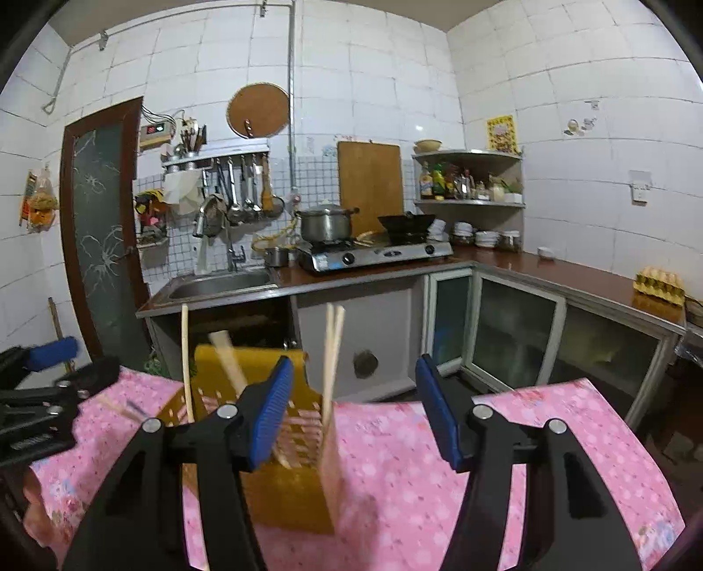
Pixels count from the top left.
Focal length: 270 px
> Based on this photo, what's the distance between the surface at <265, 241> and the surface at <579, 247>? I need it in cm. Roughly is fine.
177 cm
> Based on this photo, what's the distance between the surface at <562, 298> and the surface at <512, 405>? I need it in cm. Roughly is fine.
77 cm
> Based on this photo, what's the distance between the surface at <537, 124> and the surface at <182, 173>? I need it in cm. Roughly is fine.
204 cm
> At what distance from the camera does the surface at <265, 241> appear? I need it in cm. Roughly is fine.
139 cm
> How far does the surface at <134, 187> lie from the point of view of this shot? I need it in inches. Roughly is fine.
42 in
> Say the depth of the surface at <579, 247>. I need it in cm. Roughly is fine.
112 cm
